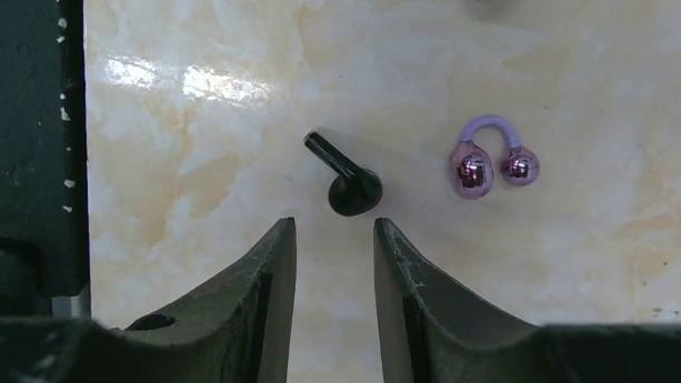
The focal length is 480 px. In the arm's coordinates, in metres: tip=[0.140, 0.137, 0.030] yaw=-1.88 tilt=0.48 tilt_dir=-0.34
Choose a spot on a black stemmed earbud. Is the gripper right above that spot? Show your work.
Black stemmed earbud: at (356, 192)
Where the gripper would land: (335, 209)
Offset right in the picture ~ 0.007 m
Offset up in the picture ~ 0.007 m
Picture right, in the arm's axes = (cos(yaw), sin(yaw)) = (cos(-1.88), sin(-1.88)) = (-0.304, -0.953)
Picture up, in the arm's axes = (-sin(yaw), cos(yaw)) = (0.953, -0.304)
Move = offset right * picture right + offset up * picture up = 0.007 * (-0.304, -0.953) + 0.007 * (0.953, -0.304) = (0.005, -0.009) m
Target = tip + move = (0.140, 0.137) + (0.005, -0.009) = (0.145, 0.128) m
Distance to move = sqrt(0.005**2 + (-0.009)**2) = 0.010 m
Lined up (within 0.02 m)? 0.010 < 0.02, so yes
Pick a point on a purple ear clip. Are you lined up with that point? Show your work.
Purple ear clip: at (470, 162)
Where the gripper would land: (335, 209)
Offset right in the picture ~ 0.042 m
Offset up in the picture ~ 0.020 m
Picture right, in the arm's axes = (cos(yaw), sin(yaw)) = (cos(-1.88), sin(-1.88)) = (-0.304, -0.953)
Picture up, in the arm's axes = (-sin(yaw), cos(yaw)) = (0.953, -0.304)
Move = offset right * picture right + offset up * picture up = 0.042 * (-0.304, -0.953) + 0.020 * (0.953, -0.304) = (0.006, -0.046) m
Target = tip + move = (0.140, 0.137) + (0.006, -0.046) = (0.146, 0.091) m
Distance to move = sqrt(0.006**2 + (-0.046)**2) = 0.046 m
Lined up (within 0.02 m)? 0.046 >= 0.02, so no
